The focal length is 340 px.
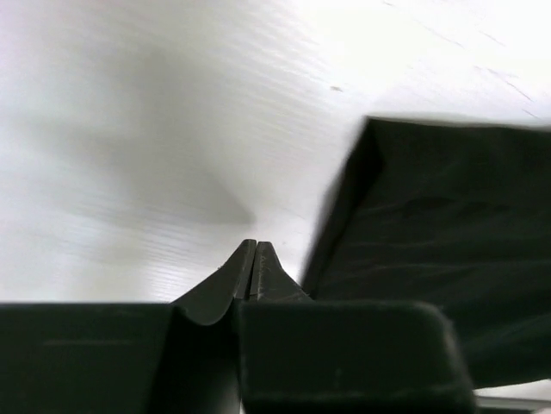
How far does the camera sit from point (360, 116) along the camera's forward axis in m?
0.125

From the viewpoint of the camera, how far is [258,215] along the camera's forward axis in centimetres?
15.8

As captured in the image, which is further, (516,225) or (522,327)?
(522,327)

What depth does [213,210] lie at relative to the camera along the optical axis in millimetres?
154

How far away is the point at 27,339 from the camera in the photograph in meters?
0.032

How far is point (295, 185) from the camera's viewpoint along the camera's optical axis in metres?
0.147

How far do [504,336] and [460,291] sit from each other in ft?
0.340

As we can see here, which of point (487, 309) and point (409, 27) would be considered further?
point (487, 309)

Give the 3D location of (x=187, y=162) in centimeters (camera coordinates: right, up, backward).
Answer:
(-3.2, 1.9, -13.3)

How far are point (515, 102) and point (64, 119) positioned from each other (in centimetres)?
16.3

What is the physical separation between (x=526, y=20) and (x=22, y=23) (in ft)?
0.489

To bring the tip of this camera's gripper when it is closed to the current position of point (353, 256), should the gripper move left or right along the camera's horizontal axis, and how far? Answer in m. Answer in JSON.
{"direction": "right", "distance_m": 0.049}

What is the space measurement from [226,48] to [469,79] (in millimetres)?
84

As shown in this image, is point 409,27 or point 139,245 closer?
point 409,27

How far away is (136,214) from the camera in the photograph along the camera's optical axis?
151 mm

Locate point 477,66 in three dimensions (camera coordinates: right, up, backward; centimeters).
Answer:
(7.1, 4.9, -11.4)

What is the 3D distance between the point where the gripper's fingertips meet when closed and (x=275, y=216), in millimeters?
20

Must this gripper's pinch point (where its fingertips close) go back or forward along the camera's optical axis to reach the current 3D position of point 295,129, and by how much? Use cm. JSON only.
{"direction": "back", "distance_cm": 2.3}

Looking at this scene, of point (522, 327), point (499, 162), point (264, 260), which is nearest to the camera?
point (264, 260)

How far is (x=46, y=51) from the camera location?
0.323 feet

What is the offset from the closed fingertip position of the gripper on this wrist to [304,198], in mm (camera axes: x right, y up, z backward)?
(21, 22, -4)

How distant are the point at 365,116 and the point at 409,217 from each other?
0.191 feet

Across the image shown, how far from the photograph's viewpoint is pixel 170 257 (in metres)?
0.176

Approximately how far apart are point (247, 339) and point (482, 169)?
0.142 m

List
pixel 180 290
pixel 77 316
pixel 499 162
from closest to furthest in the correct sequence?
pixel 77 316 → pixel 499 162 → pixel 180 290

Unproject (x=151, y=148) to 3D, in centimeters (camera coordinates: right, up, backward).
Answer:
(-4.4, 2.3, -12.7)

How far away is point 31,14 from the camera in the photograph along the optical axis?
9.1 cm
